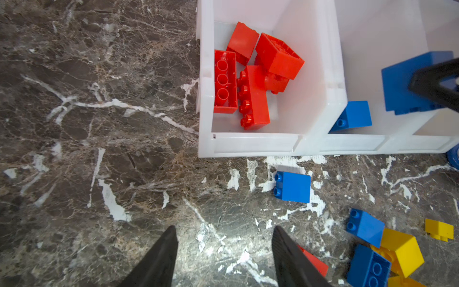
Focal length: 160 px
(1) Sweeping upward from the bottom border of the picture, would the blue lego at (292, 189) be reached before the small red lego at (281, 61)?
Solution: Yes
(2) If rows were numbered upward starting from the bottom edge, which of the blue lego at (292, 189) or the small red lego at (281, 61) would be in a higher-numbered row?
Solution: The small red lego
